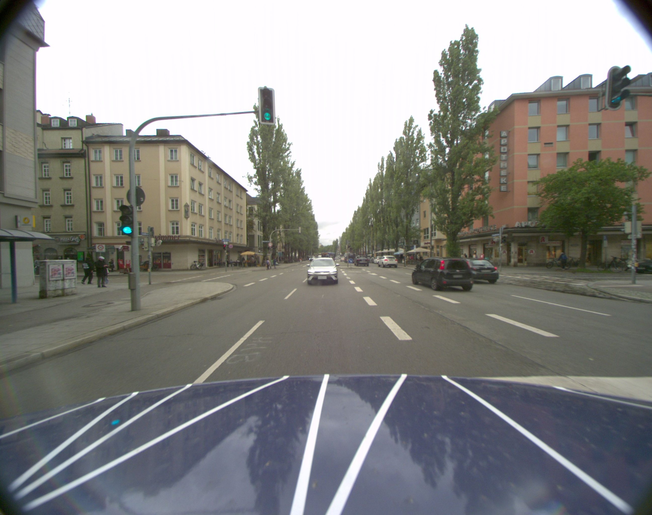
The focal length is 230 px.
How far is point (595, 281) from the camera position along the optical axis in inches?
531

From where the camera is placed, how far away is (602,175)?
17.7 m

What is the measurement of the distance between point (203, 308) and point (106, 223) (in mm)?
31076

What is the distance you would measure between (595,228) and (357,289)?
80.2ft

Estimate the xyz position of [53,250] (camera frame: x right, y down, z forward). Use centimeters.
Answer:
(-3457, -123, 2895)

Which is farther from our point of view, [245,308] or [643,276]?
[643,276]

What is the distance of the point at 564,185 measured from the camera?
19.5m

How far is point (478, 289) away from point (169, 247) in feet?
105

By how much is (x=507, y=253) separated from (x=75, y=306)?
1416 inches

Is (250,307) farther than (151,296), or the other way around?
(151,296)

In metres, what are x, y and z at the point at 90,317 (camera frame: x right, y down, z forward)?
(-7.01, 1.70, 6.78)

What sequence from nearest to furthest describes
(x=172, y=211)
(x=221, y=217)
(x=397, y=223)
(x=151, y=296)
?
(x=151, y=296), (x=172, y=211), (x=221, y=217), (x=397, y=223)

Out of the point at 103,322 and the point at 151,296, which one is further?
the point at 151,296

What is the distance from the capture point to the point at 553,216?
19390mm

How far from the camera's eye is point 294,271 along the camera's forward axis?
26.3m

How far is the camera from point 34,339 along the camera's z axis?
4.99 meters

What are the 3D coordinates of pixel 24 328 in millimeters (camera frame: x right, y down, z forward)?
(-7576, 1720, 5734)

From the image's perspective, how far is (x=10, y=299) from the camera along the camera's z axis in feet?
32.8

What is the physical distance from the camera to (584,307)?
737cm

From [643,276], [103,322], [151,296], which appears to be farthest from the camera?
[643,276]

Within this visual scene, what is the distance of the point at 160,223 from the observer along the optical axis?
28.2 meters

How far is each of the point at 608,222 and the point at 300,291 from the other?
27.1 metres

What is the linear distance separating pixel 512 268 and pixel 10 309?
3479 centimetres
